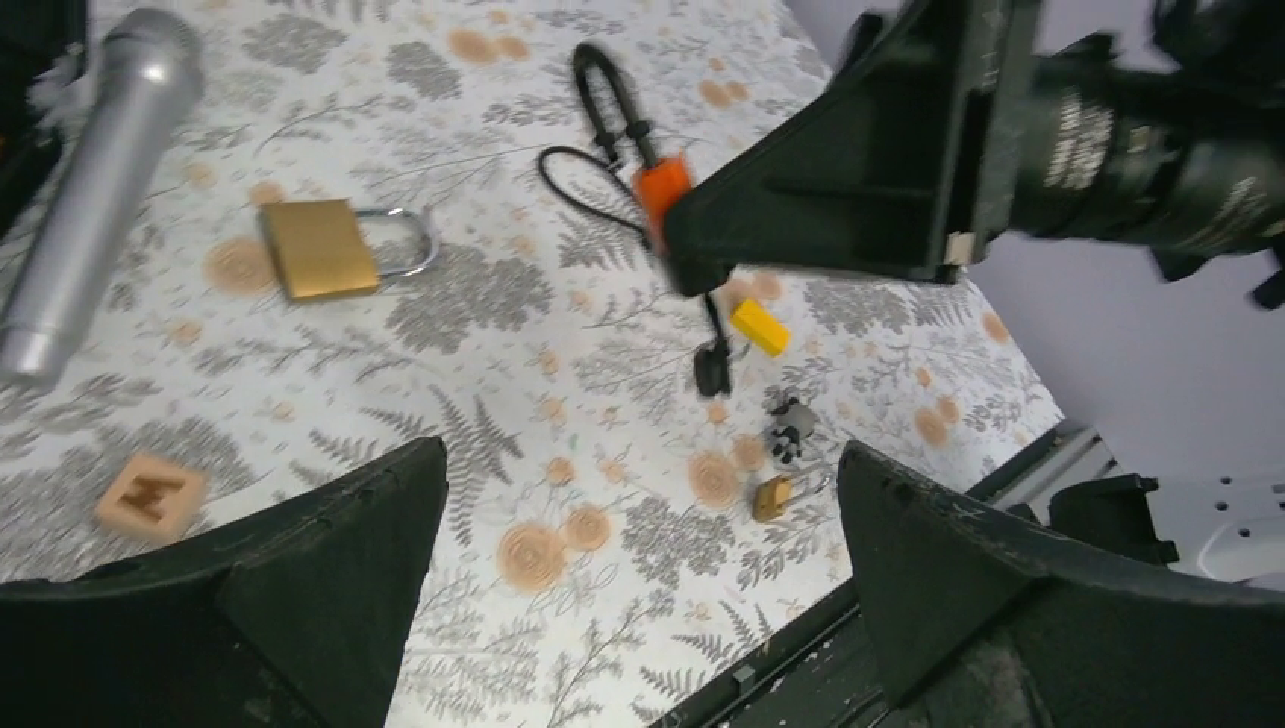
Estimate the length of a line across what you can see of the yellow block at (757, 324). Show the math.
Physical size ≈ 5.2 cm
Edges: (738, 307), (784, 348)
Size in the image = √((784 − 738)² + (348 − 307)²) = 62 px
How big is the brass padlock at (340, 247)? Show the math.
Physical size ≈ 10.2 cm
Edges: (273, 253), (435, 239)
Size in the image = √((435 − 273)² + (253 − 239)²) = 163 px
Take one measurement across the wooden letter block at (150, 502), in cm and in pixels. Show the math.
Physical size ≈ 3.3 cm
Edges: (139, 537), (163, 462)
Size in the image = √((163 − 139)² + (537 − 462)²) = 79 px
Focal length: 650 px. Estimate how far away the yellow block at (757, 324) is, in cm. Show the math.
Depth = focal length × physical size / size in the image = 650 × 5.2 / 62 = 54.5 cm
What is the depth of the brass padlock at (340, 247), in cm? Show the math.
Depth = focal length × physical size / size in the image = 650 × 10.2 / 163 = 40.7 cm
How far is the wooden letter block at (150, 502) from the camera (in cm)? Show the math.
Depth = focal length × physical size / size in the image = 650 × 3.3 / 79 = 27.2 cm
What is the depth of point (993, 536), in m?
0.09
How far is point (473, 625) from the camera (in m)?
0.35
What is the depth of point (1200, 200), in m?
0.20
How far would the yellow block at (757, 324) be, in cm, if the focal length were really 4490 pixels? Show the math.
Depth = focal length × physical size / size in the image = 4490 × 5.2 / 62 = 376.6 cm
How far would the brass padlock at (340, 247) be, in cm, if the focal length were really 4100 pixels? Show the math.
Depth = focal length × physical size / size in the image = 4100 × 10.2 / 163 = 256.6 cm
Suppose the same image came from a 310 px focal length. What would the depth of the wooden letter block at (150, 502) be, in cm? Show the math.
Depth = focal length × physical size / size in the image = 310 × 3.3 / 79 = 12.9 cm
